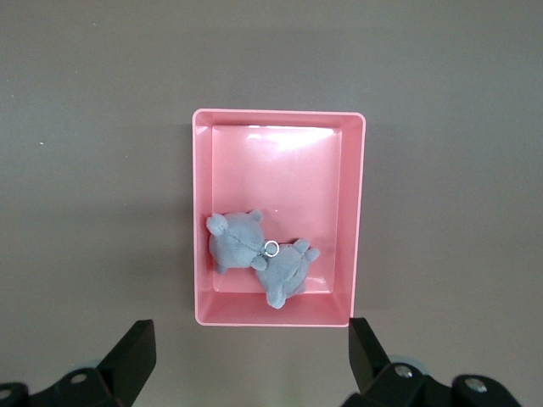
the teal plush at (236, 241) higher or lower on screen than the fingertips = higher
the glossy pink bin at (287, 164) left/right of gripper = right
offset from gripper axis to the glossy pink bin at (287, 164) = right by 0.038 m, up by 0.081 m
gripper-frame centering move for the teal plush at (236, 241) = left by 0.043 m, down by 0.036 m
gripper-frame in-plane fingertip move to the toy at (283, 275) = right by 0.030 m, down by 0.094 m
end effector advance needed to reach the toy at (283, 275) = 0.347 m
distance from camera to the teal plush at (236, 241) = 0.508 m
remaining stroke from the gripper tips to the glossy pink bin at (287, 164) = 0.409 m
